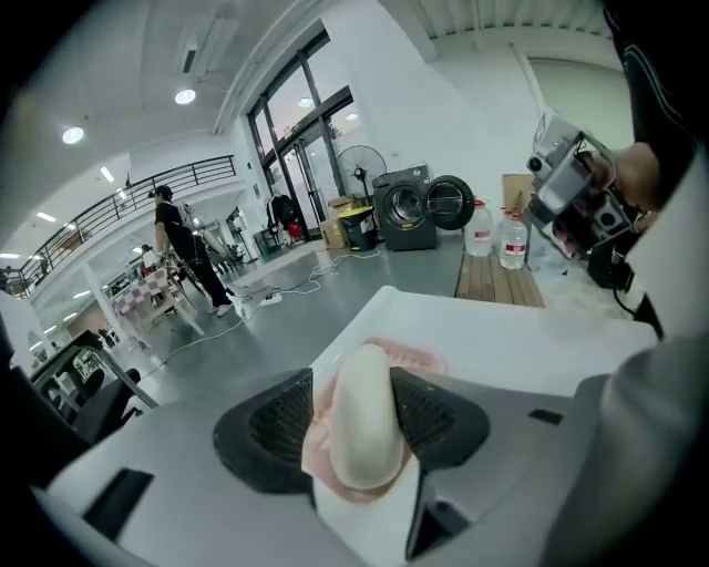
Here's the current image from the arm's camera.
distance from camera to the pink soap dish @ [419, 357]? Report lengths in metres.
0.14 m
what is distance of the point at [381, 279] to the camera
Report lengths in metres.
1.42 m
Is the camera more than 3 m away from the point at [296, 279]? Write 1 for yes and 0 for no.
0
Give the 3D distance separating the point at [245, 238] and the pink soap dish @ [419, 357]. Report lengths in metres.
5.81 m
Tell me the distance from the viewpoint to the point at [481, 179]. Report lengths in metres.
1.53 m
